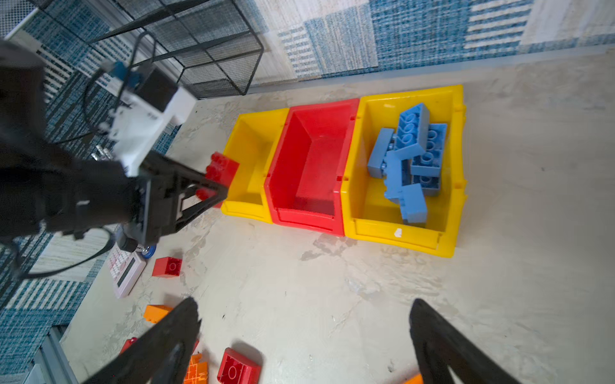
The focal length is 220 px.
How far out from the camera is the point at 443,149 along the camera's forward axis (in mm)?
261

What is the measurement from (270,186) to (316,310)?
0.177m

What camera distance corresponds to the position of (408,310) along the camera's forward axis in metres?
0.256

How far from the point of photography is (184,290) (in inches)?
16.49

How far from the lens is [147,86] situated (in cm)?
18.4

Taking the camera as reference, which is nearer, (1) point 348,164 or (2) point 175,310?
(2) point 175,310

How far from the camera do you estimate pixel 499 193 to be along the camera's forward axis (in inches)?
10.28

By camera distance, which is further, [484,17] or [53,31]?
[53,31]

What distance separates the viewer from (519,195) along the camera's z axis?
0.827 ft

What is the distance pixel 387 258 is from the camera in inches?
11.32

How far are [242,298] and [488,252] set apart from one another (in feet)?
1.135

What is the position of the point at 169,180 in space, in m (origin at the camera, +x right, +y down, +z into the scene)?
(-0.129, -0.009, 0.207)

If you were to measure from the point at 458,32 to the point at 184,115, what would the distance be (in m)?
0.422

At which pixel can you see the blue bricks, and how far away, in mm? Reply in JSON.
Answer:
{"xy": [409, 156], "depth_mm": 271}

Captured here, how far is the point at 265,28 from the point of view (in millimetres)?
464

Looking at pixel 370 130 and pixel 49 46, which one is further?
pixel 49 46

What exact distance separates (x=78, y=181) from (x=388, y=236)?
0.301 meters

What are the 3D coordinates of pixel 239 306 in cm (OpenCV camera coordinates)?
(-10.5, 17.8, 35.4)
